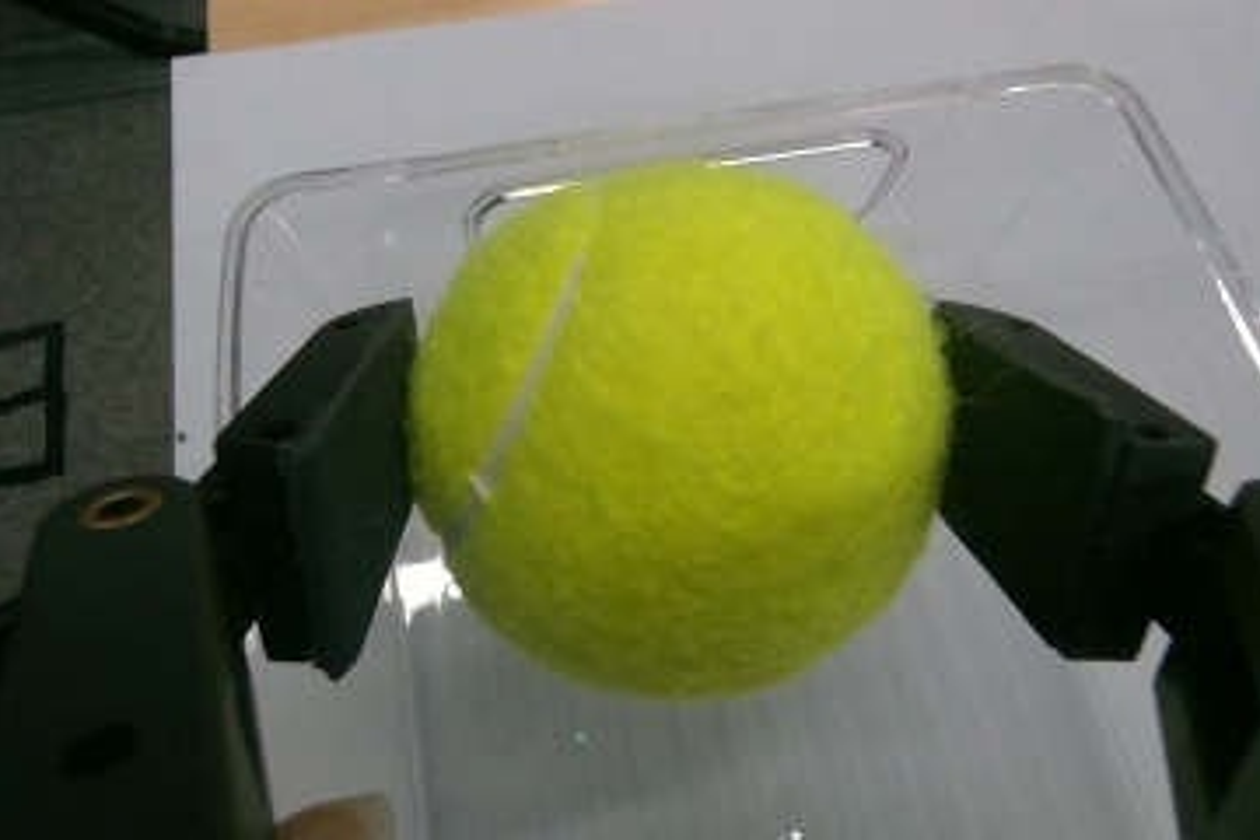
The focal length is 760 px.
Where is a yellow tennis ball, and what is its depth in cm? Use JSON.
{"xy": [677, 421], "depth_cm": 7.8}
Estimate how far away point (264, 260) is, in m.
0.126
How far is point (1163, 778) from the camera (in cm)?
16.1
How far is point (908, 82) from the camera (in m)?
0.234
